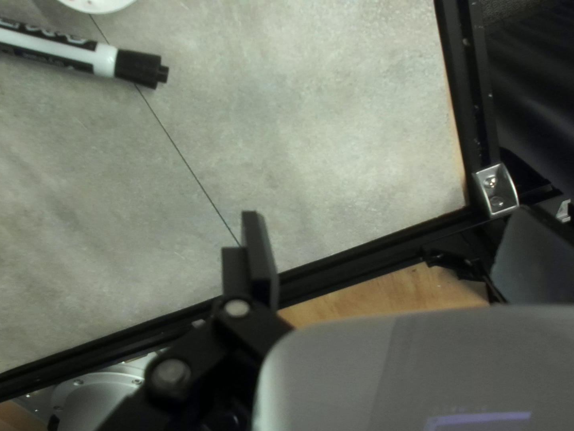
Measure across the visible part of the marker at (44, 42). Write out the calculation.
Real size ≈ 1.5 cm
Edge pixels: (40, 62), (48, 30)
Apparent size = sqrt((48 - 40)^2 + (62 - 30)^2) = 33 px
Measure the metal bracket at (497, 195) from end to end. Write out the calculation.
Real size ≈ 3.4 cm
Edge pixels: (487, 167), (505, 214)
Apparent size = sqrt((505 - 487)^2 + (214 - 167)^2) = 50 px
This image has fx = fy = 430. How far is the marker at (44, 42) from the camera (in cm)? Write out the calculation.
Depth = focal length * real size / apparent size = 430 * 1.5 / 33 = 19.5 cm
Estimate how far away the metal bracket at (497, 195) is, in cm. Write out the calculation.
Depth = focal length * real size / apparent size = 430 * 3.4 / 50 = 29.2 cm
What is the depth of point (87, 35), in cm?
22.3
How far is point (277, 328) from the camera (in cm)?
10.1
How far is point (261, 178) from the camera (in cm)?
27.8
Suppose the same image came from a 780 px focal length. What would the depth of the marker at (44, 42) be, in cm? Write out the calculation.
Depth = focal length * real size / apparent size = 780 * 1.5 / 33 = 35.5 cm
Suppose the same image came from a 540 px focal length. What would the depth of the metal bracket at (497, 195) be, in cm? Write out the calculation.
Depth = focal length * real size / apparent size = 540 * 3.4 / 50 = 36.7 cm
